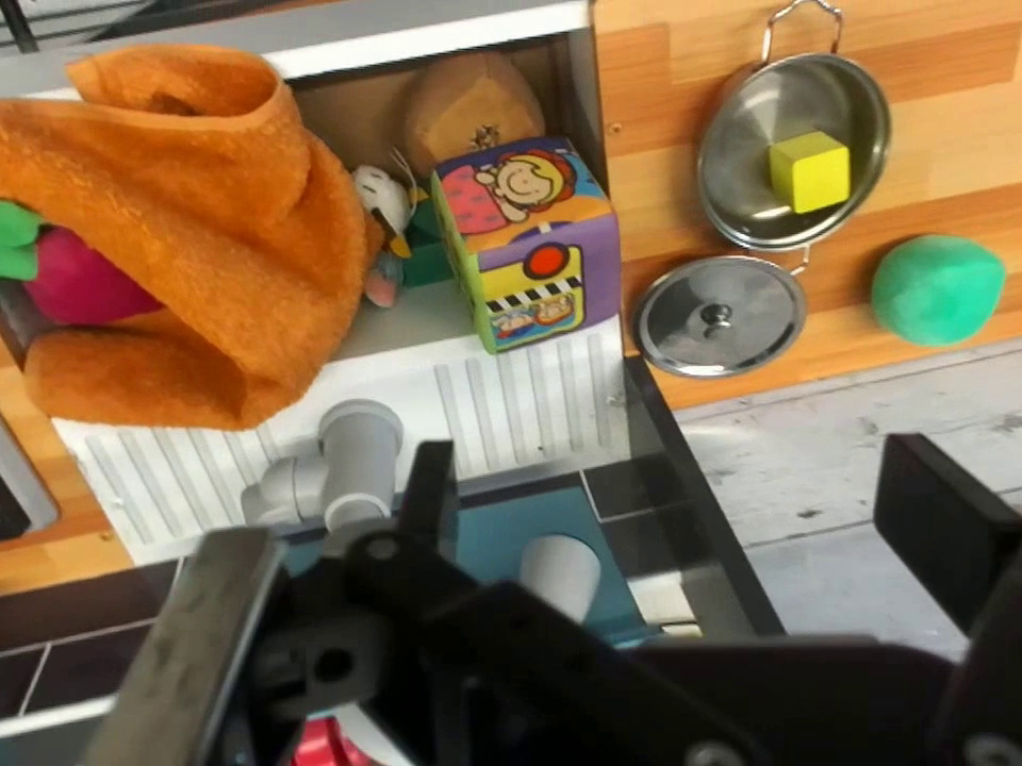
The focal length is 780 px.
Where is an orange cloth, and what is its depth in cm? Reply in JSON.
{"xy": [174, 213], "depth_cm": 37.8}
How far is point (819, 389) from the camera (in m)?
0.494
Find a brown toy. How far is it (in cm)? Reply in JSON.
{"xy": [471, 113], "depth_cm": 41.8}
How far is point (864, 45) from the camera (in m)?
0.391
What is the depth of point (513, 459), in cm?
49.3
